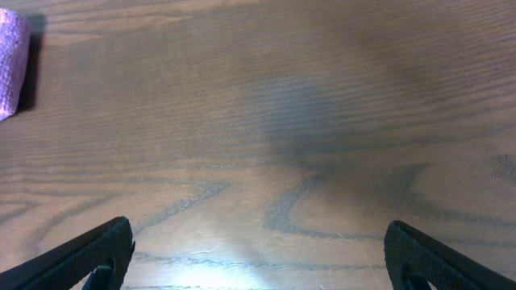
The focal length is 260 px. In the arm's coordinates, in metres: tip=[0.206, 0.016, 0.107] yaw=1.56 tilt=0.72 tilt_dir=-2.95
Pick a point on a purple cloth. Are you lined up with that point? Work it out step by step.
Purple cloth: at (14, 29)
Where the gripper would land if lowered vertically: (283, 227)
Offset right in the image ≈ -0.286 m
Offset up in the image ≈ 0.205 m
Image right, in the arm's axes = (cos(yaw), sin(yaw)) = (cos(1.56), sin(1.56)) = (0.011, 1.000)
Image up, in the arm's axes = (-sin(yaw), cos(yaw)) = (-1.000, 0.011)
Move = offset right × image right + offset up × image up = -0.286 × (0.011, 1.000) + 0.205 × (-1.000, 0.011) = (-0.208, -0.284) m
New position = tip + move = (0.206, 0.016) + (-0.208, -0.284) = (-0.002, -0.268) m
Length of the move = √((-0.208)² + (-0.284)²) = 0.352 m
Lined up (within 0.02 m)? 0.352 ≥ 0.02, so no
